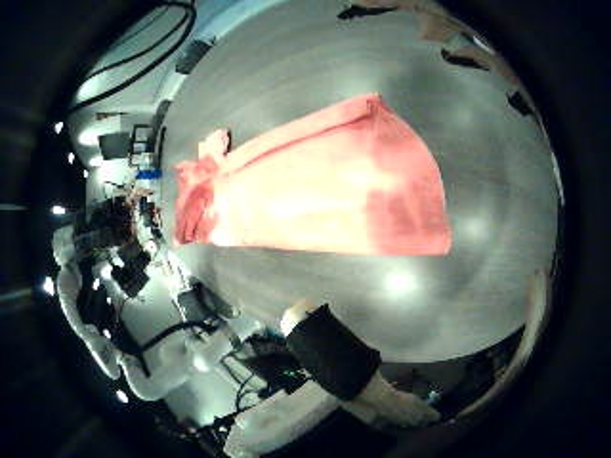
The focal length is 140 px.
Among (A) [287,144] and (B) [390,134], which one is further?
(A) [287,144]

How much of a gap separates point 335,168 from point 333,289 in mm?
194

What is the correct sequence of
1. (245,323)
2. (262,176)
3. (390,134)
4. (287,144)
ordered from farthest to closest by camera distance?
1. (245,323)
2. (262,176)
3. (287,144)
4. (390,134)

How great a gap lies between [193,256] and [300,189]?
0.63 metres

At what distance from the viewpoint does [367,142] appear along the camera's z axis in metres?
0.15

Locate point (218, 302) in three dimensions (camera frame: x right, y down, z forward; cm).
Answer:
(-93.3, 88.5, 138.5)

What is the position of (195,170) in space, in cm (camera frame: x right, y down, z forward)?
(-26.1, -13.7, 29.6)

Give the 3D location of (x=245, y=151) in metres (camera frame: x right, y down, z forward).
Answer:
(-0.106, -0.142, 0.248)

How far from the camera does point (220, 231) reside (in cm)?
33.0

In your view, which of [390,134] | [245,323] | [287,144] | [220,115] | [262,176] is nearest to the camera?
[390,134]

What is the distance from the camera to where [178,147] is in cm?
49.6

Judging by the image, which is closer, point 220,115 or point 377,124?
point 377,124

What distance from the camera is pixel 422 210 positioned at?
137mm

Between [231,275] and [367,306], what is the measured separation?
372 mm

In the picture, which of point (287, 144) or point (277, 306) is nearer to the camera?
point (287, 144)

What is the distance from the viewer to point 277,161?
0.22 m

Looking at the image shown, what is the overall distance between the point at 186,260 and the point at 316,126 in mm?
880

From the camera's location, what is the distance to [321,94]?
0.17m

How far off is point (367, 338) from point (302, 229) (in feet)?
0.81

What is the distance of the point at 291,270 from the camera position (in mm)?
271

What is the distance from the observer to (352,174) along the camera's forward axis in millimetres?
173

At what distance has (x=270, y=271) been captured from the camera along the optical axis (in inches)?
11.92

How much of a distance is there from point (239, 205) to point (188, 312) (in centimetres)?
183.8
